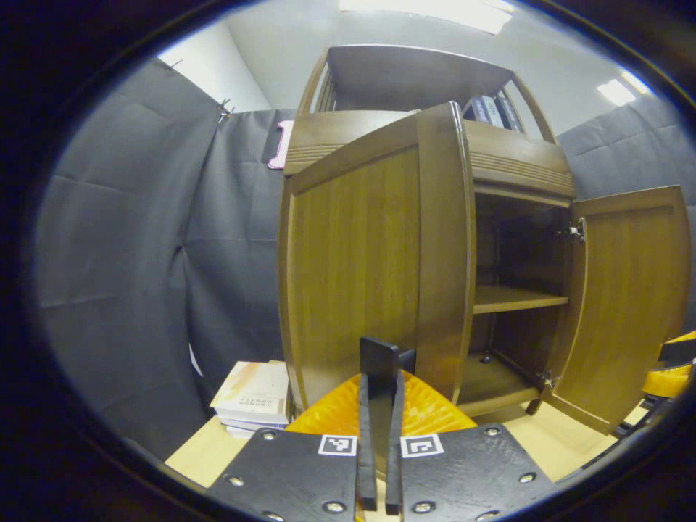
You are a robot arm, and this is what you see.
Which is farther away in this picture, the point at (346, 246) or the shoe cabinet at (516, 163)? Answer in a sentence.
The more distant is the shoe cabinet at (516, 163).

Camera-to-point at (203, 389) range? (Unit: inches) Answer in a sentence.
It's about 27.1 inches away.

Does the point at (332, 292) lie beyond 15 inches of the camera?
No

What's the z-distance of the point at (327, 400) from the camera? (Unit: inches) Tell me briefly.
Looks like 3.8 inches.

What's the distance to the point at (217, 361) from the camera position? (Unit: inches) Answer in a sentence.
Its depth is about 27.9 inches.

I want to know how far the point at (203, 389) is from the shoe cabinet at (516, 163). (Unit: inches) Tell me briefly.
Somewhere around 47.4 inches.

